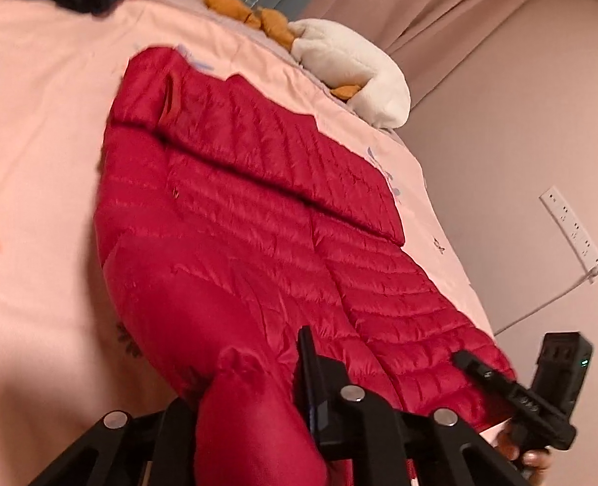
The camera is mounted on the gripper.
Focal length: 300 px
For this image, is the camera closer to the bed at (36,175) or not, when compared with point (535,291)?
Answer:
Yes
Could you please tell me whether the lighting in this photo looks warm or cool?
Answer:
Warm indoor lighting
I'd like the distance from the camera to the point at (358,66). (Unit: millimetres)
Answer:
About 809 millimetres
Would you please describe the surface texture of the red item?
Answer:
It has a puffy, quilted texture with stitched rows running across it.
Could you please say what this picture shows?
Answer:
A red quilted garment is spread on a pale peach bed and held by a black gripper, with another black gripper device at the right and a white plush-looking item near the wall.
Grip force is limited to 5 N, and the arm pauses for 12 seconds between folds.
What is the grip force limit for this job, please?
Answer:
5 N
